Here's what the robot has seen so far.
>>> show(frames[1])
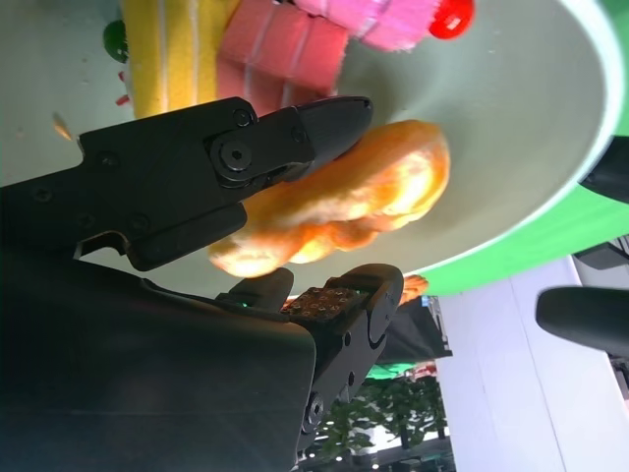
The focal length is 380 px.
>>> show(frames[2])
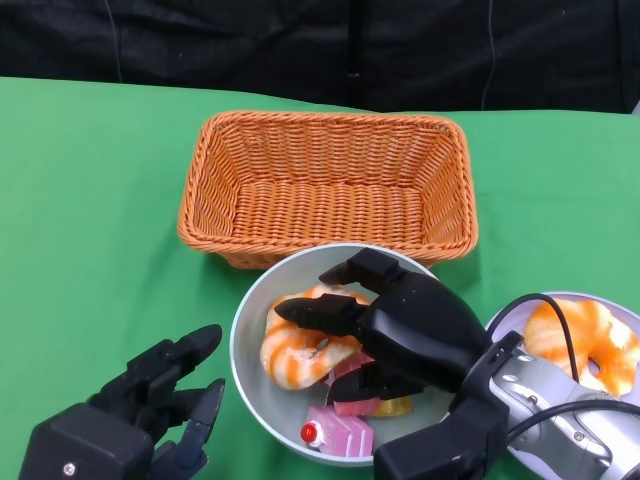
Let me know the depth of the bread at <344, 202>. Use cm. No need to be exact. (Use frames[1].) 13
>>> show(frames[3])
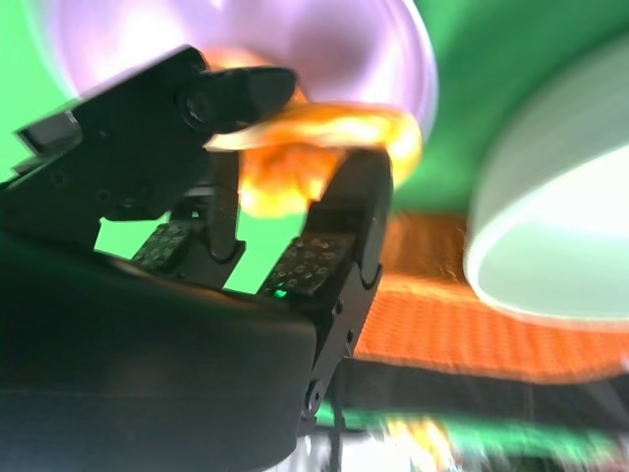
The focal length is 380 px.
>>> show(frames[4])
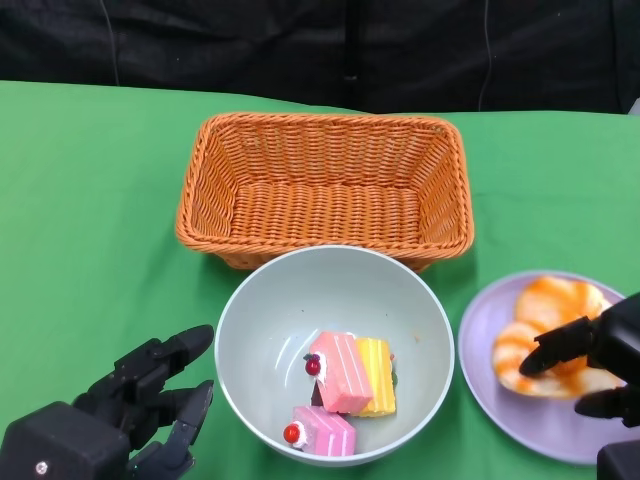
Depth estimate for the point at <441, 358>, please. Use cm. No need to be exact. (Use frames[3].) 40
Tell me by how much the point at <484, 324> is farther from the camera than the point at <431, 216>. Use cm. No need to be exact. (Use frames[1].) 209
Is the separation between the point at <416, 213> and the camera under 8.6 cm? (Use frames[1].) Nope.
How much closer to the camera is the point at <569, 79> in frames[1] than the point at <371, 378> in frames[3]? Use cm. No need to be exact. 80
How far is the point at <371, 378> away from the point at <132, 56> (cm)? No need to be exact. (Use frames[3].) 86
